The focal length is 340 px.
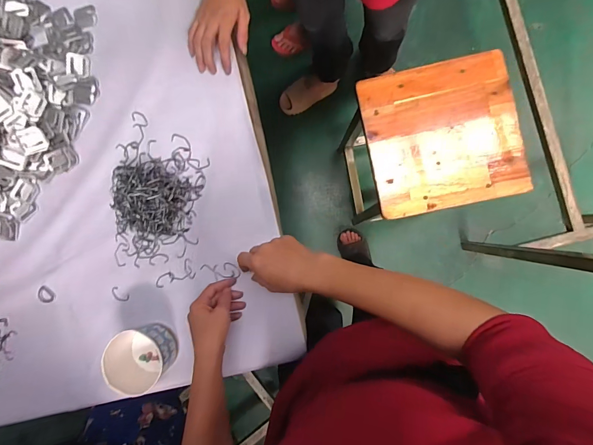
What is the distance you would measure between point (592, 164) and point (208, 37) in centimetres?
154.8

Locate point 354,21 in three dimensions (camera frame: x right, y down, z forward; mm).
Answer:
(207, -714, 1202)

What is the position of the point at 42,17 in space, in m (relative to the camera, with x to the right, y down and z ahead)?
(-0.456, -0.367, 0.608)

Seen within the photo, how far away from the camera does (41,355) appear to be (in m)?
0.59

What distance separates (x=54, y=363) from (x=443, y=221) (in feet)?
4.24

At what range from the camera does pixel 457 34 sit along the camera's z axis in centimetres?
132.8

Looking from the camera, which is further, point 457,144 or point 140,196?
point 457,144

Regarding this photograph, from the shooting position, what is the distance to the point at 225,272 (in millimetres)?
560

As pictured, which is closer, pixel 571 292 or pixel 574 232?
pixel 574 232

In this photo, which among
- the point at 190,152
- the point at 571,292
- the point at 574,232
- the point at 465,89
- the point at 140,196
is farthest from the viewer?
the point at 571,292

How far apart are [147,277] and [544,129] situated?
1.12m

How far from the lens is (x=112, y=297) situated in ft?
1.90

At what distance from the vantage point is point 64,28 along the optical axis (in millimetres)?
601

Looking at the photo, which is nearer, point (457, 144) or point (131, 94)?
point (131, 94)

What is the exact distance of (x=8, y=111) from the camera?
553 mm

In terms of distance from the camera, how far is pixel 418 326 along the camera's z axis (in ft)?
1.16

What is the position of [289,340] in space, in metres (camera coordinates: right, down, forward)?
(-0.011, 0.191, 0.548)

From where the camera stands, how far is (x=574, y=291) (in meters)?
1.30

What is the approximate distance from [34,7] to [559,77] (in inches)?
65.83

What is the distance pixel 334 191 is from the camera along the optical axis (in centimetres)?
138.4

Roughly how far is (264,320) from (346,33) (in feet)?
3.61

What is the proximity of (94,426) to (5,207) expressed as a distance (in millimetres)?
442

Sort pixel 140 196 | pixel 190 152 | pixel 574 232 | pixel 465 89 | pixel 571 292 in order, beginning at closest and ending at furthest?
pixel 140 196 < pixel 190 152 < pixel 465 89 < pixel 574 232 < pixel 571 292
